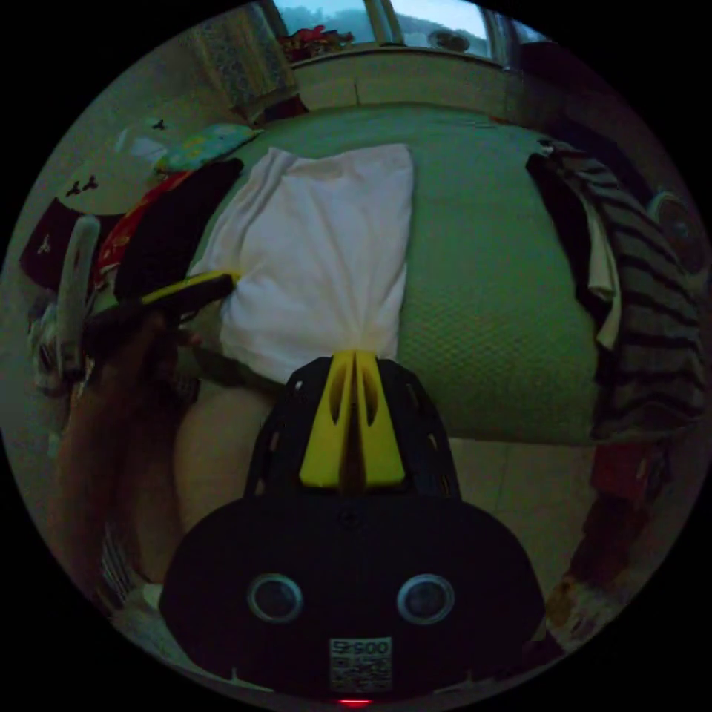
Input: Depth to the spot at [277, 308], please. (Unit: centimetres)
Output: 25.1 cm.
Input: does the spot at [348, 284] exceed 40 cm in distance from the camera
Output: No.
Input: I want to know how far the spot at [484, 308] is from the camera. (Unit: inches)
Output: 8.5 in.
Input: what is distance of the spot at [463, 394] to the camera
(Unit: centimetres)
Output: 22.0 cm.
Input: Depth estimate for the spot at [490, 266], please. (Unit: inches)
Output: 8.9 in.
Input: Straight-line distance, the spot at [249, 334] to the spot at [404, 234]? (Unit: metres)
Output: 0.247 m.
